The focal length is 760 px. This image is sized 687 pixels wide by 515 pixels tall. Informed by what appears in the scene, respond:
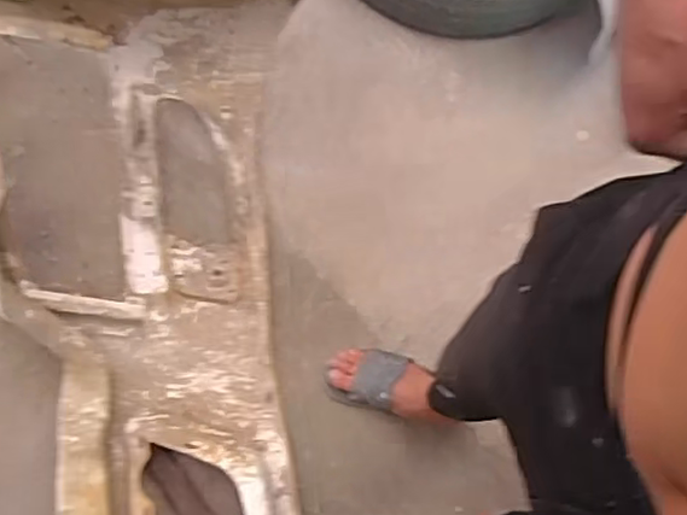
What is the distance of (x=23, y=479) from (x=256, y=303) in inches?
19.44

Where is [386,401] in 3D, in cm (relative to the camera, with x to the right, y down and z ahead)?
(7.5, 24.9, 128.4)

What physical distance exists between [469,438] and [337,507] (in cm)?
26.8

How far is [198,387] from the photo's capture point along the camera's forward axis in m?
1.296

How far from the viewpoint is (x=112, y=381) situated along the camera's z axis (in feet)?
4.149

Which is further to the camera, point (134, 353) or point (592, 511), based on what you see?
point (134, 353)

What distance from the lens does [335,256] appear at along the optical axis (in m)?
1.398

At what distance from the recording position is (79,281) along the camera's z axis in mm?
1346

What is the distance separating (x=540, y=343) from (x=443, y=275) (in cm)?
91.1

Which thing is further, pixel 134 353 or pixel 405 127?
pixel 405 127

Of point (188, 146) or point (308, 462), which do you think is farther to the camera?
point (188, 146)

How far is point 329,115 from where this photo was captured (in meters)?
1.457

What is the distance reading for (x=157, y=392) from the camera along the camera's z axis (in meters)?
1.277

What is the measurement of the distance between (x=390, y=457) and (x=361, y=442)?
0.058 m

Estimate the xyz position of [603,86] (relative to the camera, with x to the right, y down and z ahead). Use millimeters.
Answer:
(462, -299, 1408)

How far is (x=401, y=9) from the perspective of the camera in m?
1.449

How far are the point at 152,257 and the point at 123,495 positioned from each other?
0.425m

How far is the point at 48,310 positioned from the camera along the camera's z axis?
4.019 feet

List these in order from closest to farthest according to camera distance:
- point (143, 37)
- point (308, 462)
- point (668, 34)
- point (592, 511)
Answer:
point (668, 34) < point (592, 511) < point (308, 462) < point (143, 37)

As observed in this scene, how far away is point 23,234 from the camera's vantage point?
52.16 inches

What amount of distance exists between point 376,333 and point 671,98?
0.981 metres

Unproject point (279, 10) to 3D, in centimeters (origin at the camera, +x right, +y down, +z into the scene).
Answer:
(-11.7, -44.1, 144.0)

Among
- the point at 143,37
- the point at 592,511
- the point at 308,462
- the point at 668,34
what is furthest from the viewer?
the point at 143,37
